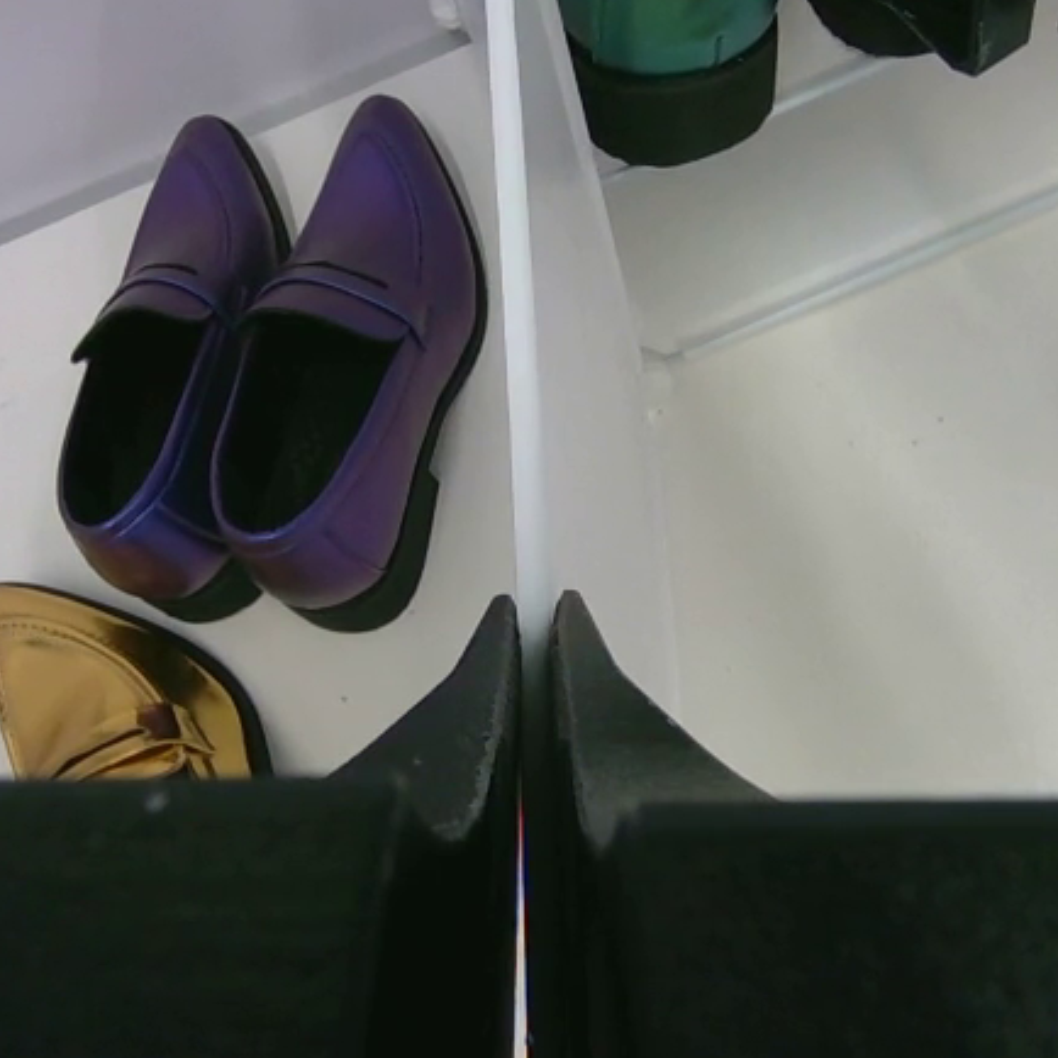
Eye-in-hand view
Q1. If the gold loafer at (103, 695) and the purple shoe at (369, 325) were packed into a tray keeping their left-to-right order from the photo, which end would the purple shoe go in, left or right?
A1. Right.

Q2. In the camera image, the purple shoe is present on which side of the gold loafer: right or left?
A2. Right.

